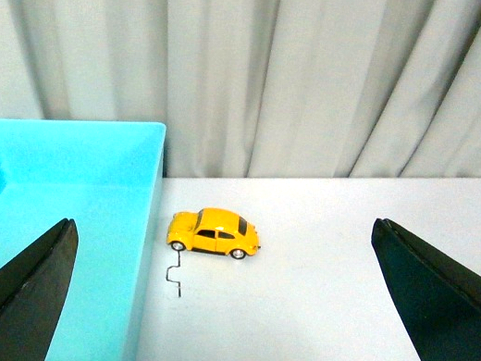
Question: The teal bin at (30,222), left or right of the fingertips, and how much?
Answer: left: 20.5 cm

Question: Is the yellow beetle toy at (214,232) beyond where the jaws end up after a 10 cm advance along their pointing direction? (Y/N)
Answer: Y

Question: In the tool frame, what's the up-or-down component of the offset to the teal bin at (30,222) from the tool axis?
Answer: down: 24.9 cm

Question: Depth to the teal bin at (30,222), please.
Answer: 46.5 cm

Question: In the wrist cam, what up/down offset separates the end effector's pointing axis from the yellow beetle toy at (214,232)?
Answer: down: 22.4 cm

